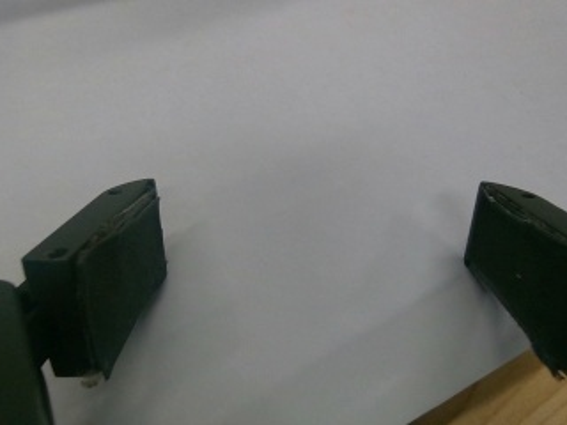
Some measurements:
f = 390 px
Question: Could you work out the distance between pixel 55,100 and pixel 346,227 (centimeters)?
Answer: approximately 11.2 cm

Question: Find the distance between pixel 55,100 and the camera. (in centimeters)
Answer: approximately 13.7 cm

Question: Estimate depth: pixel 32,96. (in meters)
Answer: approximately 0.138 m

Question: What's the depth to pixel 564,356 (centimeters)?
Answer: approximately 6.2 cm

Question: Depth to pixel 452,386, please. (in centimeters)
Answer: approximately 8.5 cm

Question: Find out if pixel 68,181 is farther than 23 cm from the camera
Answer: no

